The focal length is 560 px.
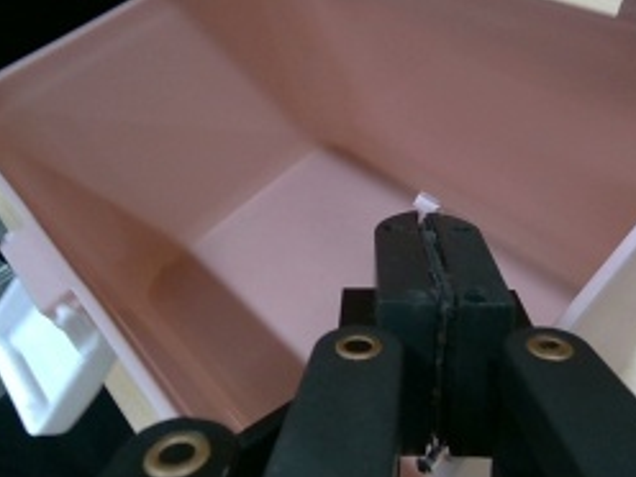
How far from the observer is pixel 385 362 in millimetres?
66

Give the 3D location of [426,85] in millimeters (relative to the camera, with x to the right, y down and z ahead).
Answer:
(47, -66, 237)

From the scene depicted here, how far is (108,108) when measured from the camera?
0.25 metres

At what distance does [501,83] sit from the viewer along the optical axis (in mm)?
198

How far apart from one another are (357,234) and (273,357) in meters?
0.08

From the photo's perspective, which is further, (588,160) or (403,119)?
(403,119)

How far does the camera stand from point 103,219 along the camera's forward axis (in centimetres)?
27.1

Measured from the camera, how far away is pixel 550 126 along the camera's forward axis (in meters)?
0.19

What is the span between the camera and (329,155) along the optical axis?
1.096ft

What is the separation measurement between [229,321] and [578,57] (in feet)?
0.63

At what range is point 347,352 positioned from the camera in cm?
7.0

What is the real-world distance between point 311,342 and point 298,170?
0.378 feet

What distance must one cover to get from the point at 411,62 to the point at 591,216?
9.8 centimetres

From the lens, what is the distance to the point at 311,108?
316mm

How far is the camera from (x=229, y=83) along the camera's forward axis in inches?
10.96

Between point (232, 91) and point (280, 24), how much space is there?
41mm

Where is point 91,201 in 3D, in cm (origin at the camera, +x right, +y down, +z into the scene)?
(-10.2, -1.7, 26.2)

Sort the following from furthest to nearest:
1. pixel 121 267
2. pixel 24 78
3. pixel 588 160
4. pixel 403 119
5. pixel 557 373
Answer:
pixel 121 267
pixel 403 119
pixel 24 78
pixel 588 160
pixel 557 373

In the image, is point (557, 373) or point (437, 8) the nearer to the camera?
point (557, 373)

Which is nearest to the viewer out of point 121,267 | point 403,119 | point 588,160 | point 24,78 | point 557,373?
point 557,373

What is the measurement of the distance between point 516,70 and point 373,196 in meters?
0.13

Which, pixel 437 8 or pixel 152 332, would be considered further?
pixel 152 332

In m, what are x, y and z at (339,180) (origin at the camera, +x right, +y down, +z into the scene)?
(0.013, -0.033, 0.319)
